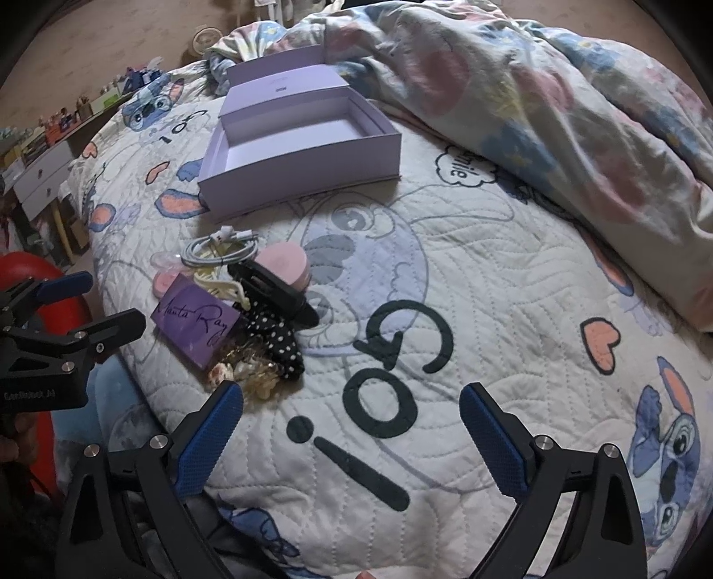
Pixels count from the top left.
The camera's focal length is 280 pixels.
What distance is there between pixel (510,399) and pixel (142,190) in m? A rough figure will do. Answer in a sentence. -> The distance is about 0.57 m.
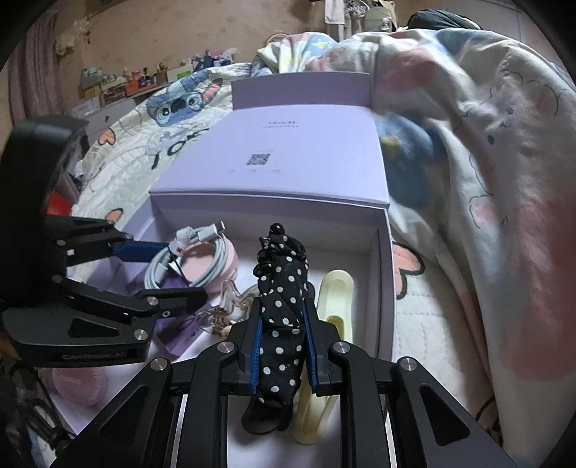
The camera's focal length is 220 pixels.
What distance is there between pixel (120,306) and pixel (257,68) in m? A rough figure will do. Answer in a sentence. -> The distance is about 0.69 m.
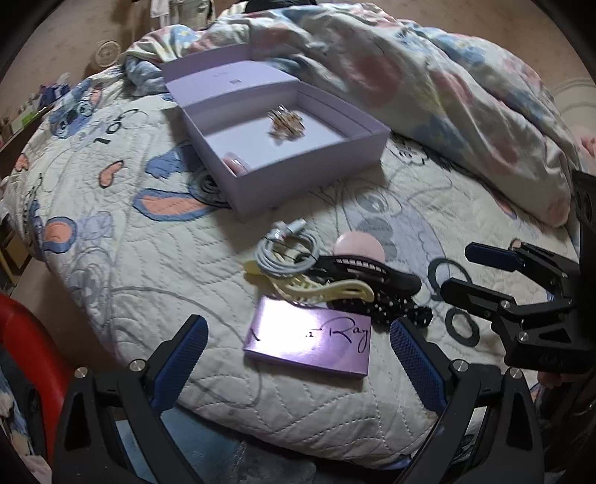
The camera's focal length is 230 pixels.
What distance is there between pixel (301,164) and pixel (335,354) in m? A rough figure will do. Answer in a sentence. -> The distance is about 0.18 m.
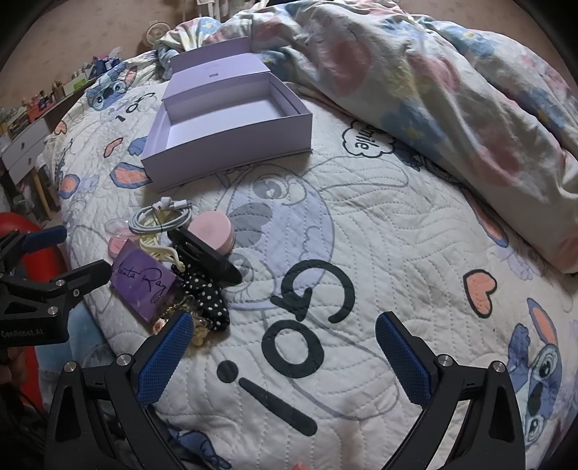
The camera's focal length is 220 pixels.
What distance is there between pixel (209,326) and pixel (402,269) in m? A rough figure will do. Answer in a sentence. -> The distance is about 0.19 m.
